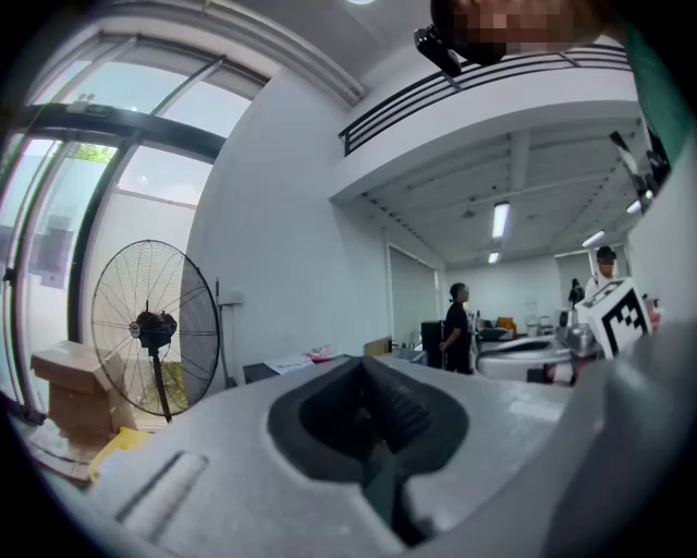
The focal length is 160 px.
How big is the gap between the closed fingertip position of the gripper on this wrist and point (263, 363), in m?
0.996

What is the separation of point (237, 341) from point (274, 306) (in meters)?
0.368

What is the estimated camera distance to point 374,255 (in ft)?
7.522

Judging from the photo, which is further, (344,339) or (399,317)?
(399,317)

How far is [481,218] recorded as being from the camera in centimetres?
246.6

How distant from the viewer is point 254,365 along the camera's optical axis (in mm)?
760

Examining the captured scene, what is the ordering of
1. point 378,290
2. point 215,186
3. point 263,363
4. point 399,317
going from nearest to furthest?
point 263,363 → point 215,186 → point 378,290 → point 399,317

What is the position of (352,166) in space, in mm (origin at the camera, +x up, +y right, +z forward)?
(1142, -32, 1560)

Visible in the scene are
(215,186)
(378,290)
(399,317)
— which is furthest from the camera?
(399,317)

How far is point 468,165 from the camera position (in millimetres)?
1413

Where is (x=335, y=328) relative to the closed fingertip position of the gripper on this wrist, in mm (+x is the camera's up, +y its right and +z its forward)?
(-501, -202, 1480)

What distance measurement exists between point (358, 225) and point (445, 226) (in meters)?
1.911

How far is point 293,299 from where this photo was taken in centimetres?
129.9

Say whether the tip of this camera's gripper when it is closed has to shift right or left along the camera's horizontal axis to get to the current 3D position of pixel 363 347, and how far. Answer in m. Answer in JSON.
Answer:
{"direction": "right", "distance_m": 0.086}

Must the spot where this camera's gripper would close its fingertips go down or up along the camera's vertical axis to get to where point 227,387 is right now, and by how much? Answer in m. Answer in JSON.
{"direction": "down", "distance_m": 0.659}

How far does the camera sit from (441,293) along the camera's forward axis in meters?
5.082

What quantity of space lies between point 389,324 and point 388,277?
69.7 centimetres

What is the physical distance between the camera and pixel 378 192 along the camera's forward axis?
2.044 metres

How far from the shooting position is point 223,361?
2.570ft

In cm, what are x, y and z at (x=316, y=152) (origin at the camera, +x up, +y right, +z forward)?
(147.9, -47.4, 169.9)

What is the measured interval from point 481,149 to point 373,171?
46.72 inches

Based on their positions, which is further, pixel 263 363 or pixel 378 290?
pixel 378 290

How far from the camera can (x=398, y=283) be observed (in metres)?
3.082

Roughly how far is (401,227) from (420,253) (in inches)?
49.79

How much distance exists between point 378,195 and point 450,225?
167.4cm

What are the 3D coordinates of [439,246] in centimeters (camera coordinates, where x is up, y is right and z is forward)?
(69.2, 218.4, 396.0)

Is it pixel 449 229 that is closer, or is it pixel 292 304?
pixel 292 304
